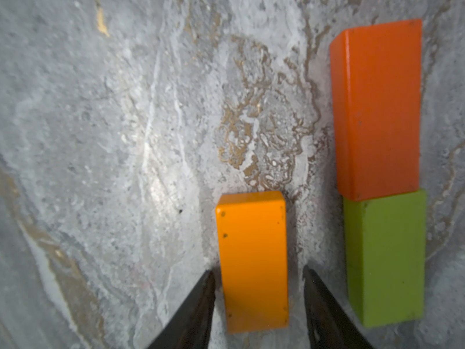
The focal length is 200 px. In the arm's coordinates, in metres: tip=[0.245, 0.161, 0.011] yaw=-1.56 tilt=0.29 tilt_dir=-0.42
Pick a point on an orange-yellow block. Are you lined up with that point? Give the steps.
Orange-yellow block: pixel (252, 259)
Spot straight below the gripper: (262, 281)
Gap right in the picture ≈ -0.006 m
Gap up in the picture ≈ 0.019 m
Picture right, in the arm's axes = (cos(yaw), sin(yaw)) = (cos(-1.56), sin(-1.56)) = (0.011, -1.000)
Picture up, in the arm's axes = (-sin(yaw), cos(yaw)) = (1.000, 0.011)
Move = gap right × picture right + gap up × picture up = -0.006 × (0.011, -1.000) + 0.019 × (1.000, 0.011) = (0.019, 0.006) m
New position = tip + move = (0.245, 0.161) + (0.019, 0.006) = (0.264, 0.167) m
Length of the move = √(0.019² + 0.006²) = 0.01992 m
Lined up (within 0.02 m)? 0.01992 < 0.02, so yes
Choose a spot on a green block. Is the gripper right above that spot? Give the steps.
Green block: pixel (385, 256)
Spot straight below the gripper: (262, 281)
Gap right in the picture ≈ 0.052 m
Gap up in the picture ≈ 0.018 m
Picture right, in the arm's axes = (cos(yaw), sin(yaw)) = (cos(-1.56), sin(-1.56)) = (0.011, -1.000)
Picture up, in the arm's axes = (-sin(yaw), cos(yaw)) = (1.000, 0.011)
Move = gap right × picture right + gap up × picture up = 0.052 × (0.011, -1.000) + 0.018 × (1.000, 0.011) = (0.019, -0.052) m
New position = tip + move = (0.245, 0.161) + (0.019, -0.052) = (0.264, 0.109) m
Length of the move = √(0.019² + (-0.052)²) = 0.055 m
Lined up (within 0.02 m)? 0.055 ≥ 0.02, so no
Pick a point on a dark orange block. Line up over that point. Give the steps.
Dark orange block: pixel (378, 109)
Spot straight below the gripper: (262, 281)
Gap right in the picture ≈ 0.042 m
Gap up in the picture ≈ 0.076 m
Picture right, in the arm's axes = (cos(yaw), sin(yaw)) = (cos(-1.56), sin(-1.56)) = (0.011, -1.000)
Picture up, in the arm's axes = (-sin(yaw), cos(yaw)) = (1.000, 0.011)
Move = gap right × picture right + gap up × picture up = 0.042 × (0.011, -1.000) + 0.076 × (1.000, 0.011) = (0.076, -0.041) m
New position = tip + move = (0.245, 0.161) + (0.076, -0.041) = (0.321, 0.120) m
Length of the move = √(0.076² + (-0.041)²) = 0.086 m
Lined up before moving (within 0.02 m)? 0.086 ≥ 0.02, so no
